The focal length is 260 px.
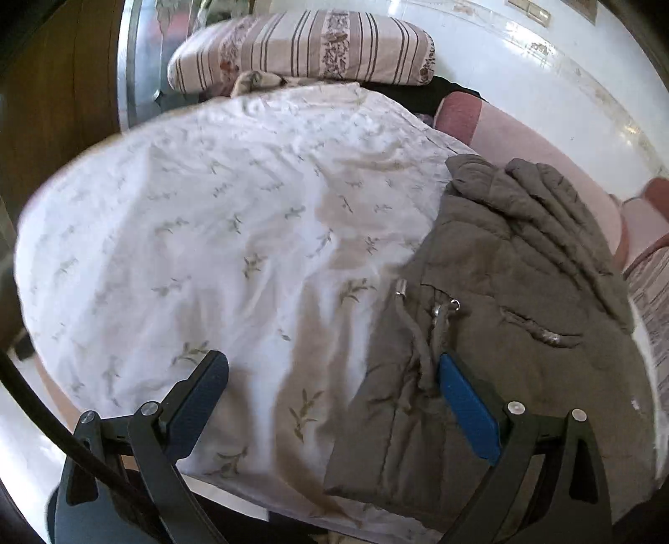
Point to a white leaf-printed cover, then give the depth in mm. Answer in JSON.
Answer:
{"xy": [218, 218], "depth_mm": 183}

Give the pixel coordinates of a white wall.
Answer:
[543,75]

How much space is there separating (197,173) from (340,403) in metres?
0.247

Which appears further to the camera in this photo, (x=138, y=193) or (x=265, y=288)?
(x=138, y=193)

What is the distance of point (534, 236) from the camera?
247mm

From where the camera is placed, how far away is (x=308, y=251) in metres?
0.173

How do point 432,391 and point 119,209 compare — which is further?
point 119,209

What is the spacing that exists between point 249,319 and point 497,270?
0.197 m

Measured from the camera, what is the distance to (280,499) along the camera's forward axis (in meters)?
0.074

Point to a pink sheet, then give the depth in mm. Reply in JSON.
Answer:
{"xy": [522, 142], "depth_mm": 478}

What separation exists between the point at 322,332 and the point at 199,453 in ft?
0.286

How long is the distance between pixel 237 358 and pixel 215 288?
0.047m

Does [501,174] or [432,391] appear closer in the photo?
[432,391]

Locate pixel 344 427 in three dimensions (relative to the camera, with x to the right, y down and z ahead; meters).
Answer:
(0.005, 0.065, 0.100)

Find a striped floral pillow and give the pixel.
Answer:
(301,50)

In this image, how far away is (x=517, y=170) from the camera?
0.337m

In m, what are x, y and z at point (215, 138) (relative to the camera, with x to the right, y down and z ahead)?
(-0.166, -0.199, 0.296)

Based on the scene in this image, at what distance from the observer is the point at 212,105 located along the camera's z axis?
1.348 ft

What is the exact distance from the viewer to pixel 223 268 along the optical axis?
0.151m

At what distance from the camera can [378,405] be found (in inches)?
4.11

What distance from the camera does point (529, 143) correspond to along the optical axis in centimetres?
47.4

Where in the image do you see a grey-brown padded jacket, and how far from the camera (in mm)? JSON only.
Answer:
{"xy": [514, 293], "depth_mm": 177}
